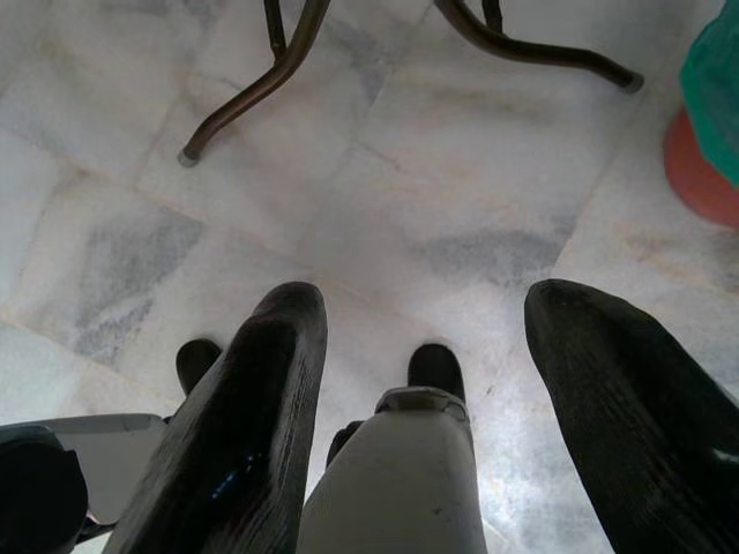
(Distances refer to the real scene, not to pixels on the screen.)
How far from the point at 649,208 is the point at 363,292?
40.6cm

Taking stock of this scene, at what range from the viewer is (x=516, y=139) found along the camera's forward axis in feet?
2.124

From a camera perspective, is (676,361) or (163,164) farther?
(163,164)

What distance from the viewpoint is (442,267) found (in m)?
0.637

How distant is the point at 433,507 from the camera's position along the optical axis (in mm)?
143

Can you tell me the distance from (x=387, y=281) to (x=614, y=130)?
1.242ft

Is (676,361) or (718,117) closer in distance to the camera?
(676,361)

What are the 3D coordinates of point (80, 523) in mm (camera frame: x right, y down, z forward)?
(-188, 165, 298)

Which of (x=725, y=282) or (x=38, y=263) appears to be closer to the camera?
(x=725, y=282)

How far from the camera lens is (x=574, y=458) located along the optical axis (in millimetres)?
83

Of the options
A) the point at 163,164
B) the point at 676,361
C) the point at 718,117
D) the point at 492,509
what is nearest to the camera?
the point at 676,361

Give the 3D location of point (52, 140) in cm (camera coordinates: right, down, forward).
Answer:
(-50.5, -20.8, 73.1)

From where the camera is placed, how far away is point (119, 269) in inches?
27.07

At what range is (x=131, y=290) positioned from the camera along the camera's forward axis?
68.1 cm

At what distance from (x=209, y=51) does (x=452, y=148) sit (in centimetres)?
41.1

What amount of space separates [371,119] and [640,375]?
65.2cm

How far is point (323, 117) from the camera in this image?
67.9 cm

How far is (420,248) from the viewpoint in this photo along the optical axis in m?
0.644

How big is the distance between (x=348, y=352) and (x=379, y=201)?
217 millimetres

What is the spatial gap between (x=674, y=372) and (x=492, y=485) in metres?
0.606

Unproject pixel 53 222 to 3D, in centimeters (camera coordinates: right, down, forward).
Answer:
(-48.9, -7.5, 71.0)

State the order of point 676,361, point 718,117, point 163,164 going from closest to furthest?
1. point 676,361
2. point 718,117
3. point 163,164

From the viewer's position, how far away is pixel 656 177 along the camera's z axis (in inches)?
24.61
